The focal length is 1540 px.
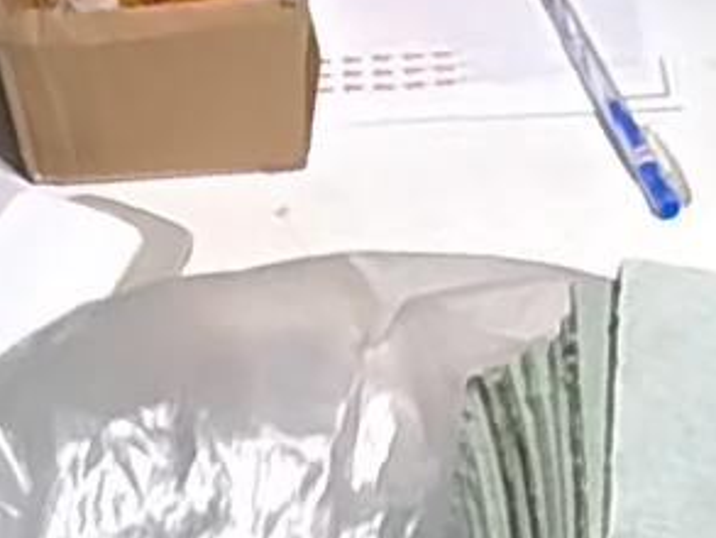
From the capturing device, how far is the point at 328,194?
1.753 ft

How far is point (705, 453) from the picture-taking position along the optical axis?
315 mm

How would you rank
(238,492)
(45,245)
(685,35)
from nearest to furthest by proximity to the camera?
1. (238,492)
2. (45,245)
3. (685,35)

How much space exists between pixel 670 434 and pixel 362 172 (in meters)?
0.24

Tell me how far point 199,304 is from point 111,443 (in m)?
0.06

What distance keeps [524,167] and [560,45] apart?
0.06m

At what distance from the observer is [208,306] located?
34.7 centimetres

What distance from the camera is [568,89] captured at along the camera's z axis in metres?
0.56

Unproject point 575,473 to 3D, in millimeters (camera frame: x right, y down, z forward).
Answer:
(43, 41, 314)

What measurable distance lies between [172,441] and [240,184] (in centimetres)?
24.9

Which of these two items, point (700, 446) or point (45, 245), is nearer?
point (700, 446)

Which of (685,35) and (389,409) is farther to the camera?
(685,35)

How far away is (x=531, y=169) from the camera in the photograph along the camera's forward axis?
54.0 centimetres

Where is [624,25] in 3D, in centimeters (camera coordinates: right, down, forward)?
(9.7, -8.9, 58.4)

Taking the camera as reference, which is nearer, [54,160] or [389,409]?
[389,409]

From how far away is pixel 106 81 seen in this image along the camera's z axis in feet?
1.64

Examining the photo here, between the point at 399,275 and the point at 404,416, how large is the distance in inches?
1.73

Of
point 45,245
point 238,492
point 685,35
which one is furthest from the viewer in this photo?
point 685,35

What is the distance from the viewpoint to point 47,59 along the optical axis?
0.49m

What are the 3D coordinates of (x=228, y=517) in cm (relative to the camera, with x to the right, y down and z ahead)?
(-2.4, 4.7, 28.7)

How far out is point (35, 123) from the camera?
0.51m

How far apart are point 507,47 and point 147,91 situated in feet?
0.47

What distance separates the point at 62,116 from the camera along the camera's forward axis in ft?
1.67
